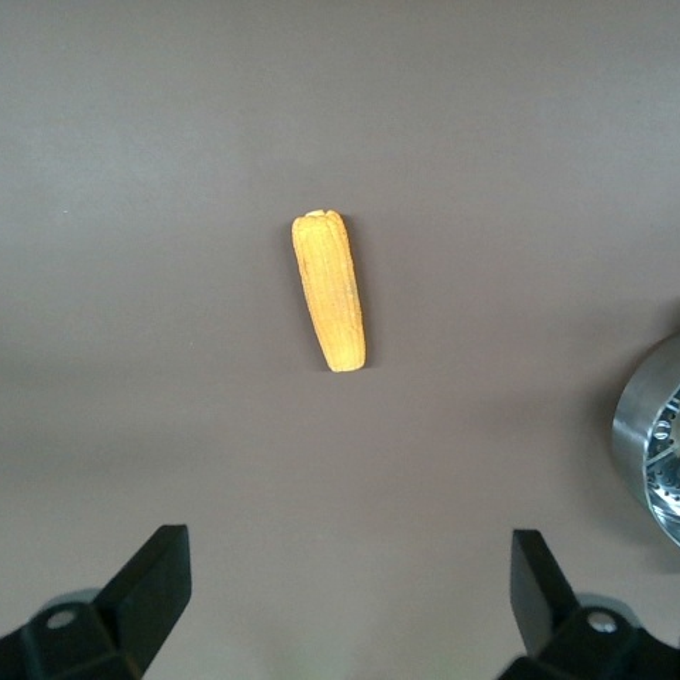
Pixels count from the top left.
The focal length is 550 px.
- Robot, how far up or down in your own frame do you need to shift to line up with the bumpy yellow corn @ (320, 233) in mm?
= up by 119
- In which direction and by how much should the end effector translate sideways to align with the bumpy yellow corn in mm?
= left by 50
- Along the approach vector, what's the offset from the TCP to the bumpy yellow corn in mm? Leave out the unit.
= 350
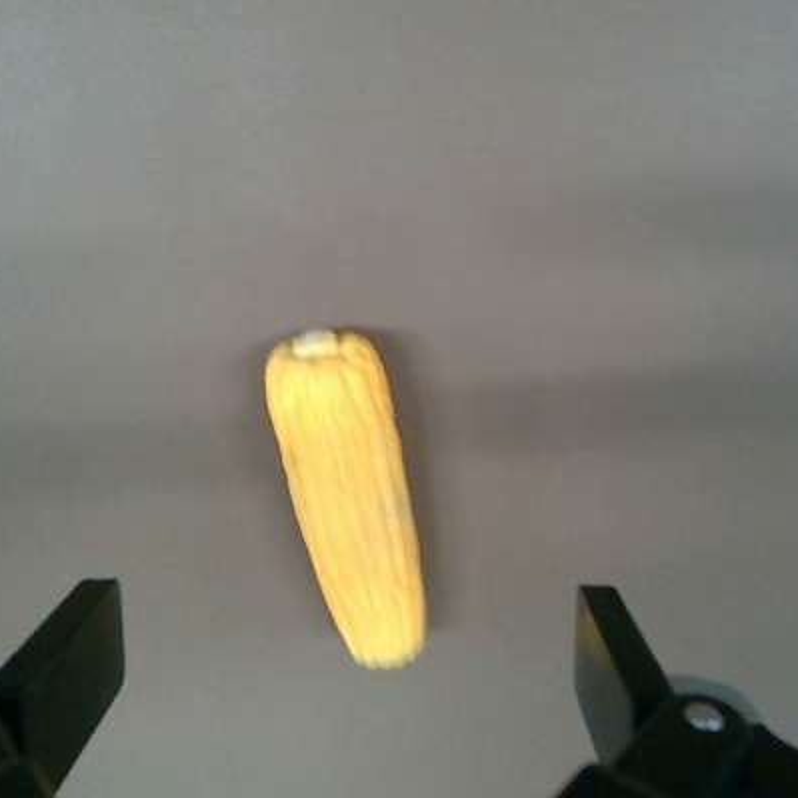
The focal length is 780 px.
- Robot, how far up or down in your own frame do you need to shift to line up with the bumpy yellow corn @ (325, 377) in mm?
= up by 21
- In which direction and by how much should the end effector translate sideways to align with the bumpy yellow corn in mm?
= left by 20
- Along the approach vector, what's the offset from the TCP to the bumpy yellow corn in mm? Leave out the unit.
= 148
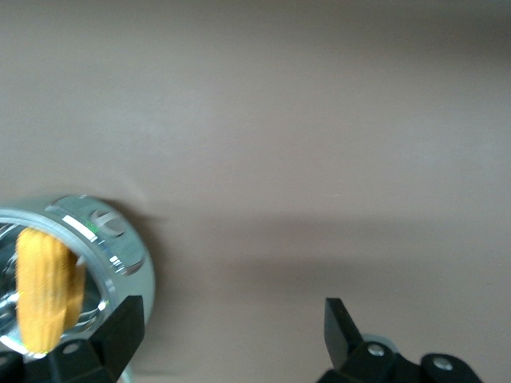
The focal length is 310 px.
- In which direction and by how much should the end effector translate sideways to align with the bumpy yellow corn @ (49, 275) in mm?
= left by 231
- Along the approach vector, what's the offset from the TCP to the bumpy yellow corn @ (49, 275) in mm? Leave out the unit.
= 190
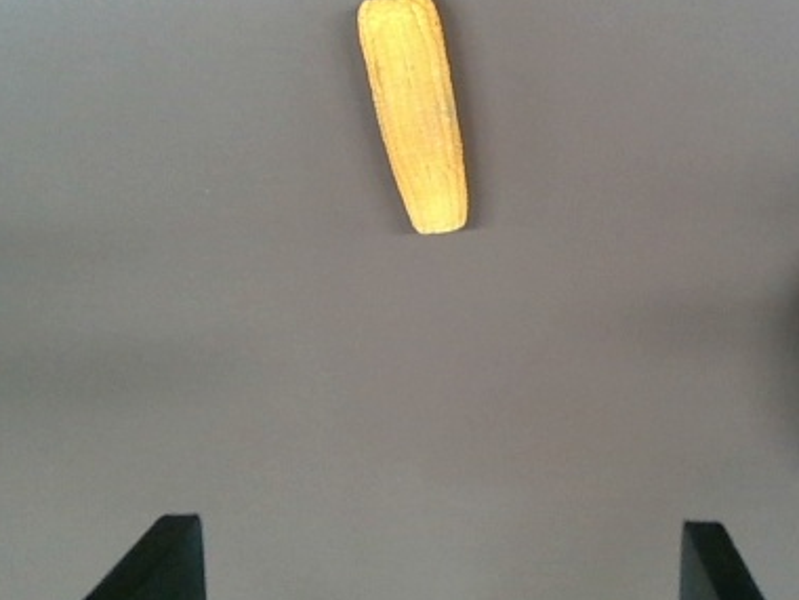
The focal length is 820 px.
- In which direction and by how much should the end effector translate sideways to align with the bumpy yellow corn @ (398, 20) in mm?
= left by 49
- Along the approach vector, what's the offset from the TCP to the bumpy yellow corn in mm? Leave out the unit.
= 343
